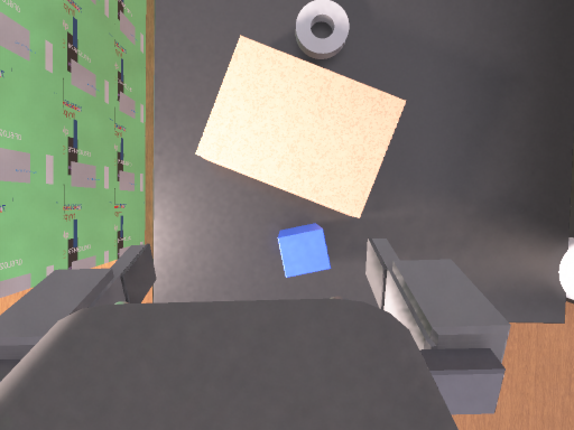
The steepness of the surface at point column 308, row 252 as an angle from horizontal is 0 degrees.
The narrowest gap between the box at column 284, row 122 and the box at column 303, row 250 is 27 millimeters.
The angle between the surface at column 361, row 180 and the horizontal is 0 degrees.
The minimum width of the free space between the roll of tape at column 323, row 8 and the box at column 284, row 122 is 34 millimeters.
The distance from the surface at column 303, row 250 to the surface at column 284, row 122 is 156 millimeters.
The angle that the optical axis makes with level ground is 88 degrees.
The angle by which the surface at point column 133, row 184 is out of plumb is 0 degrees.
